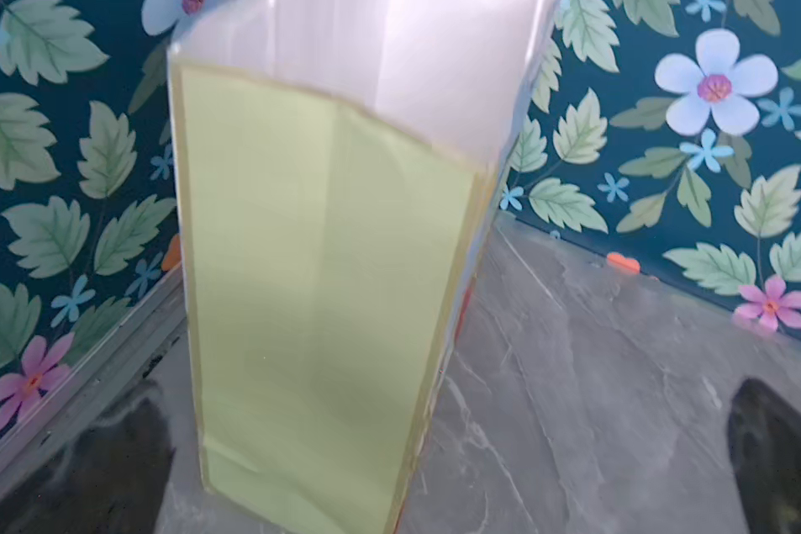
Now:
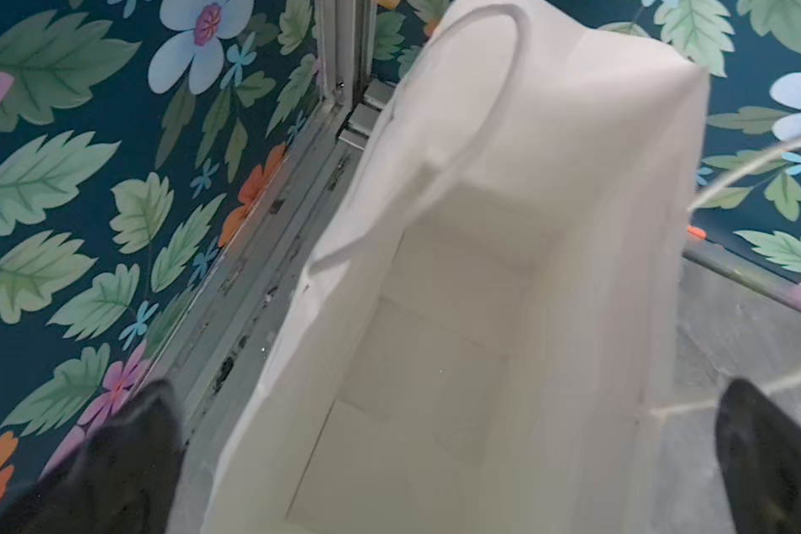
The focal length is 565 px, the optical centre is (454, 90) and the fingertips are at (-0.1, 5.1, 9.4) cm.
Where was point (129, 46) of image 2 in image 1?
out of view
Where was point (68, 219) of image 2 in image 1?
[51, 102]
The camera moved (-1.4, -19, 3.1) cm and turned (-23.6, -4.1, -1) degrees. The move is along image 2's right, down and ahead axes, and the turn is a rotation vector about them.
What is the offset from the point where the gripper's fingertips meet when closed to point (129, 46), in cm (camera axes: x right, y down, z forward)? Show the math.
Match in image 1: out of view, so can't triangulate
Depth by eye: about 27.3 cm
Right of the camera = (x - centre x) * depth / focal length = (129 - 454) * 27.3 / 565 = -15.7 cm
Down from the camera = (y - centre y) * depth / focal length = (46 - 90) * 27.3 / 565 = -2.1 cm
From the fingertips = (right, down, depth) - fingertips = (-15.7, -2.1, 27.3) - (-0.1, 5.1, 9.4) = (-15.6, -7.2, 17.9) cm
If I closed now, would that point be between the fingertips? no
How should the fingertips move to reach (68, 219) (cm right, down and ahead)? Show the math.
Match in image 1: (51, 102)
Lens distortion: small
Without the rotation = (51, 102) rotated by (23.6, 4.1, 1) degrees = (82, -145)
Parallax in y = -145 - 219 = -364 px
Pixels from centre = -145 - 90 = -235 px
Depth = (focal length * move down - pixels from centre * move ahead) / parallax = (565 * (-19) - (-235) * 3.1) / (-364) = (-10735 - (-728.5)) / (-364) = -10006.5 / (-364) = 27.5 cm
Right of the camera: about -18.8 cm
Down from the camera: about 5.8 cm
From the fingertips = (right, down, depth) - fingertips = (-18.8, 5.8, 27.5) - (-0.1, 5.1, 9.4) = (-18.7, 0.7, 18.1) cm
If I closed now, would that point be between the fingertips? no
